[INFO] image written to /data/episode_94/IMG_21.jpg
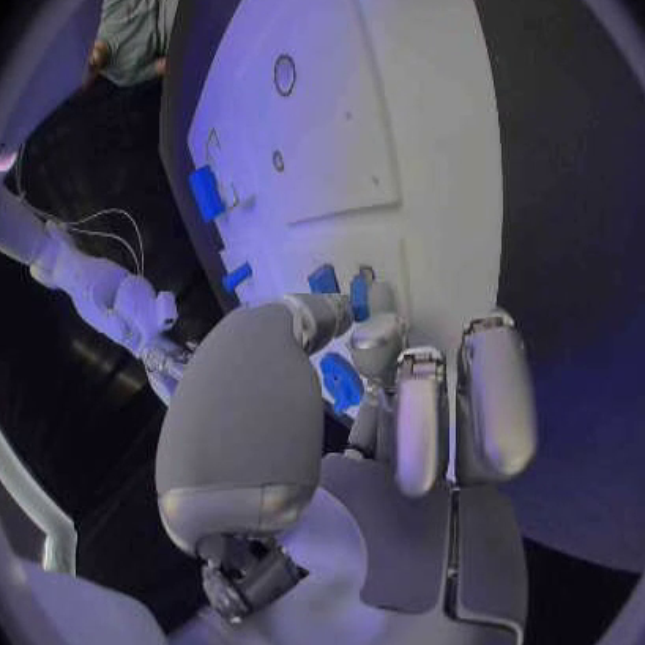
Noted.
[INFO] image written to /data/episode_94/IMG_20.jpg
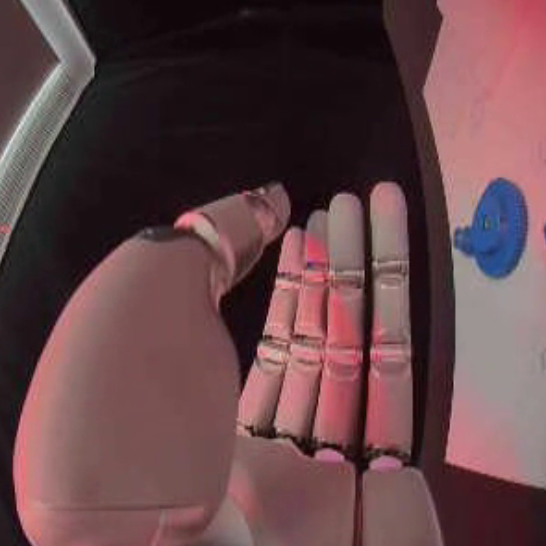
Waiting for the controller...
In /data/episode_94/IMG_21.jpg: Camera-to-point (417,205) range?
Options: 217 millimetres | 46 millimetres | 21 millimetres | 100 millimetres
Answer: 100 millimetres
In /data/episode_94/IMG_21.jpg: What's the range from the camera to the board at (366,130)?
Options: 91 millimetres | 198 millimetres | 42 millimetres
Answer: 91 millimetres
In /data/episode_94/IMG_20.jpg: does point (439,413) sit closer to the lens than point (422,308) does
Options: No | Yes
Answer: Yes
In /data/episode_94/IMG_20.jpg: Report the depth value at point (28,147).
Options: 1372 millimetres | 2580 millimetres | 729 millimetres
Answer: 729 millimetres
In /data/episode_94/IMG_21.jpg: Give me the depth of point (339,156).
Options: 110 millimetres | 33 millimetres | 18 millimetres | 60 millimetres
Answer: 110 millimetres
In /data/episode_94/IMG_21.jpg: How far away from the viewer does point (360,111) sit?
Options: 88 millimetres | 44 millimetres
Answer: 88 millimetres
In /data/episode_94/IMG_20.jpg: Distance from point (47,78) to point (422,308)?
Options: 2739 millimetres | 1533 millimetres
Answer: 1533 millimetres
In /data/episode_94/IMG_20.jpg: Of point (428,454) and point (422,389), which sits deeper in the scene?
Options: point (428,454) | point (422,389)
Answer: point (422,389)
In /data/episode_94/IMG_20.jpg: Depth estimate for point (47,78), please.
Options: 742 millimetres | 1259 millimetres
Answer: 742 millimetres
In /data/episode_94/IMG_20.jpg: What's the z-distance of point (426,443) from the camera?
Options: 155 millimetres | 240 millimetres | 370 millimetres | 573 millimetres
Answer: 240 millimetres
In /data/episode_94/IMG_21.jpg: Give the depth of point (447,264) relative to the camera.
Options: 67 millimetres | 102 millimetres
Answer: 102 millimetres
